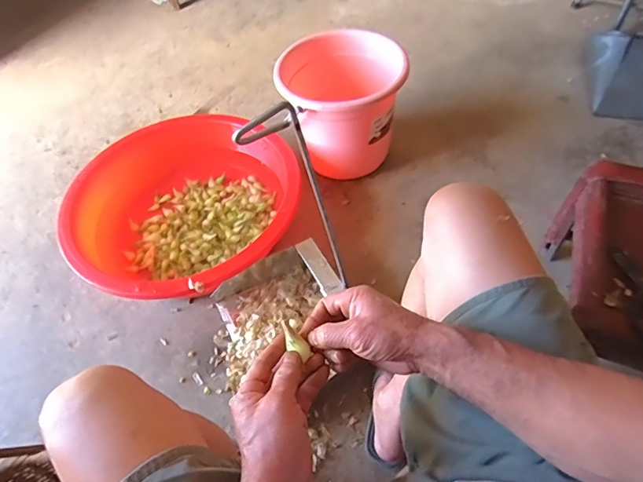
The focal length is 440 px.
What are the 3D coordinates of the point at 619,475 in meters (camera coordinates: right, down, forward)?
(0.224, 0.177, 0.332)

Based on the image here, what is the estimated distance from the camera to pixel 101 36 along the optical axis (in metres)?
1.76

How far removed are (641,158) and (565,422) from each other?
1206 millimetres

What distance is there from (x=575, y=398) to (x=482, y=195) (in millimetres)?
251

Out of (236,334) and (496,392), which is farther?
(236,334)

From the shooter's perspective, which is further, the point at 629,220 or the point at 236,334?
the point at 236,334

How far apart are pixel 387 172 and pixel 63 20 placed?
5.388 feet

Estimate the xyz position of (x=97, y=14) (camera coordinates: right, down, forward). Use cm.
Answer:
(-97.6, -98.6, 192.0)

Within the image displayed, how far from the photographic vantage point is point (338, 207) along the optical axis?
46.81 inches

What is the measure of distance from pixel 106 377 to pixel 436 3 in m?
1.93

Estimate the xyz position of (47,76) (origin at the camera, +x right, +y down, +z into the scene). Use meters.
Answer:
(-0.994, -0.598, 1.602)

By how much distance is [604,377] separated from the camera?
357 mm

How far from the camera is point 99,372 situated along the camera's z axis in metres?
0.44

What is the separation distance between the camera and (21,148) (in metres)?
1.39

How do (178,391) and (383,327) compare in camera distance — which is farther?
(178,391)

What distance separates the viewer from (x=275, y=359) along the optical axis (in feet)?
1.46

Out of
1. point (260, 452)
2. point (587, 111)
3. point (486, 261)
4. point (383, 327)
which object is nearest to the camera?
point (260, 452)

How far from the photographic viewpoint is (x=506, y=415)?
0.38m

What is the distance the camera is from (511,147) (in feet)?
4.17

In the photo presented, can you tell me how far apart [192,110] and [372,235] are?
77.3cm

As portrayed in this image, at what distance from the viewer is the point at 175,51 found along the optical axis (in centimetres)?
168.6

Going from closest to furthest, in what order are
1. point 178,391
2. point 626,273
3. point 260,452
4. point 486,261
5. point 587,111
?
point 260,452, point 486,261, point 626,273, point 178,391, point 587,111

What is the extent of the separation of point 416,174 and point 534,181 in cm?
31.8
